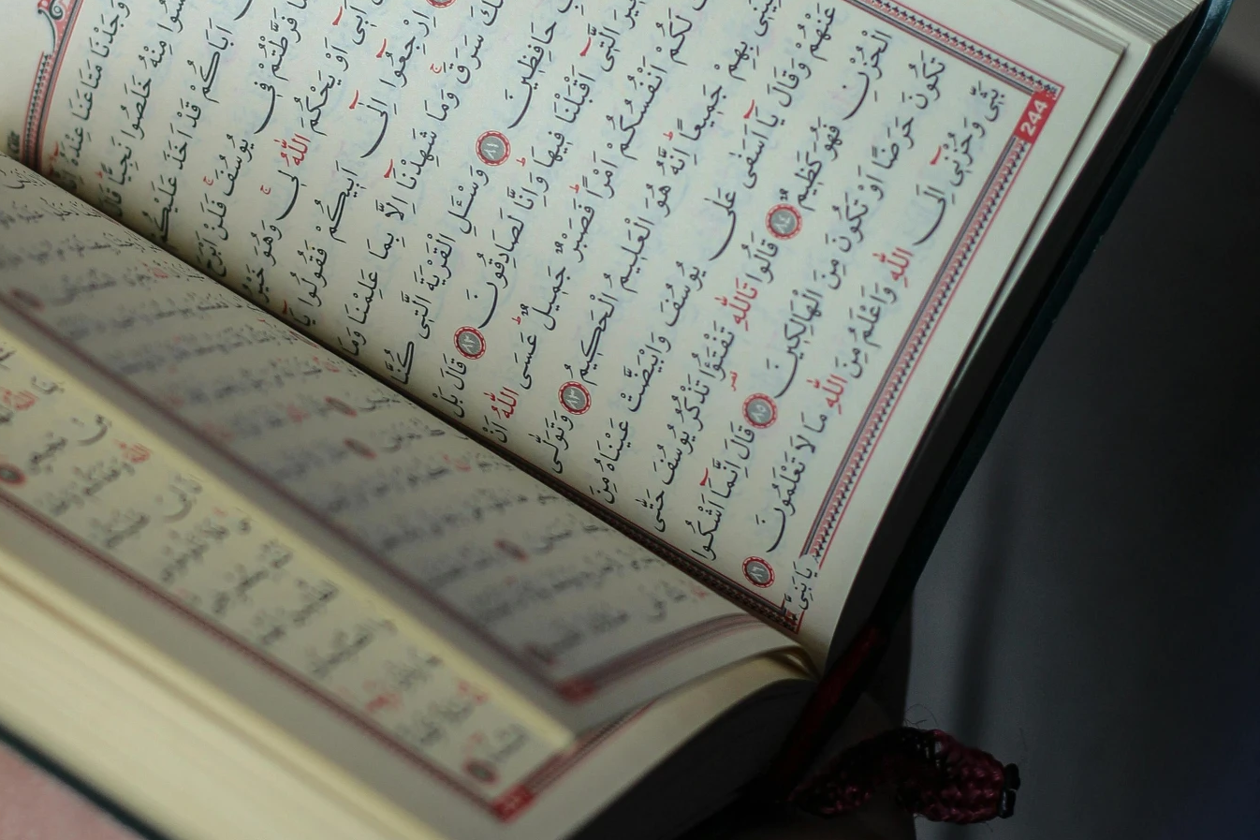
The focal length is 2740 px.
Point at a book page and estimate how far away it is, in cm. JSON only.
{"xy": [528, 103], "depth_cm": 33.3}
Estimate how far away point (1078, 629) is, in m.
0.426
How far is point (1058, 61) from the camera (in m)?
0.322
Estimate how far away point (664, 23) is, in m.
0.331
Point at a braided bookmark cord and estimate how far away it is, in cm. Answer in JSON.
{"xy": [914, 778], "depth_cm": 34.2}
